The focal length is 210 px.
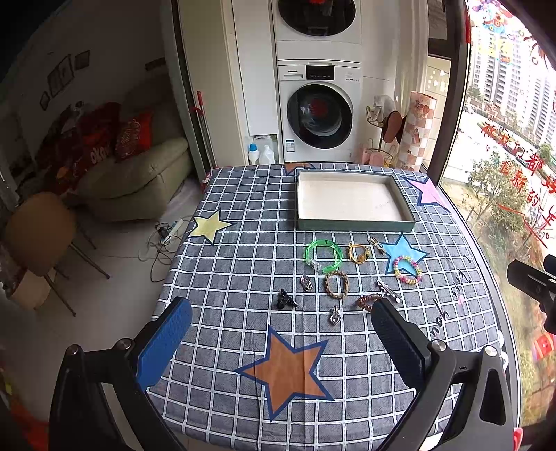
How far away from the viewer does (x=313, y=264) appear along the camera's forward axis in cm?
42.3

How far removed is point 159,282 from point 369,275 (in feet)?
3.64

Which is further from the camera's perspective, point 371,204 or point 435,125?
point 435,125

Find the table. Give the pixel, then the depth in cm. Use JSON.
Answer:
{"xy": [222, 277], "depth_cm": 42.3}

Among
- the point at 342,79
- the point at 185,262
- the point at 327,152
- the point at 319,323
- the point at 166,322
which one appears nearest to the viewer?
the point at 166,322

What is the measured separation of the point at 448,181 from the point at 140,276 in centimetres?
214.9

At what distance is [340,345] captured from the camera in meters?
0.31

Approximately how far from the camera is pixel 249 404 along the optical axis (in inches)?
10.18

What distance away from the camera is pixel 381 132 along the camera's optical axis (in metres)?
1.42

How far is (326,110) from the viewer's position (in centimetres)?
123.9

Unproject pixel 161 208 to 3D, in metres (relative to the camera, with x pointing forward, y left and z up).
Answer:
(1.208, 0.756, 0.182)

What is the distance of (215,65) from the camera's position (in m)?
0.90

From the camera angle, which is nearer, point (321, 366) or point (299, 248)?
point (321, 366)

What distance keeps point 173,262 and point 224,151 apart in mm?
1078

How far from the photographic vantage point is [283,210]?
0.55 meters

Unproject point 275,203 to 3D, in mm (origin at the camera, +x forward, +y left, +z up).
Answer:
(564, 13, 88)

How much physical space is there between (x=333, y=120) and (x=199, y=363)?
149.0 cm

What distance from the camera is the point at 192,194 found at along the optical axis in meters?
1.58
